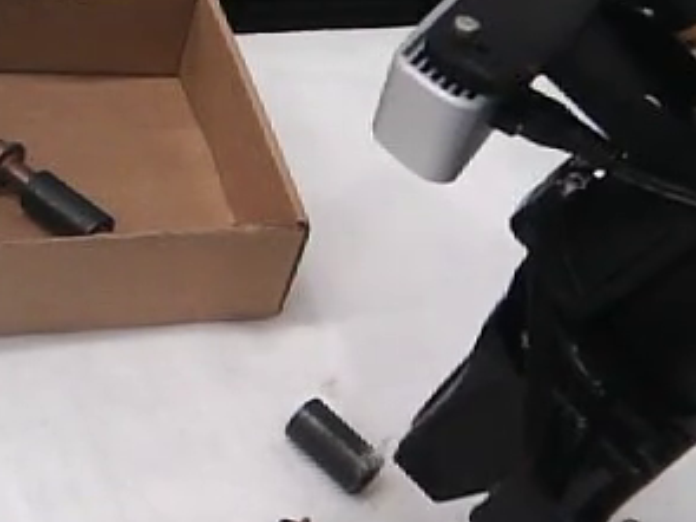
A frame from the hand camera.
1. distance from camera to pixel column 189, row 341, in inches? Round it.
17 in.
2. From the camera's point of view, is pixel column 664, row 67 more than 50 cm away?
No.
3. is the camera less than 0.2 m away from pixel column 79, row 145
No.
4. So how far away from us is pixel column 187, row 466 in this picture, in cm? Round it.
40 cm.
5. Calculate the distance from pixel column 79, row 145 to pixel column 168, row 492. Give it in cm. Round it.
17 cm.
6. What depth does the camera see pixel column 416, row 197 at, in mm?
538 mm.
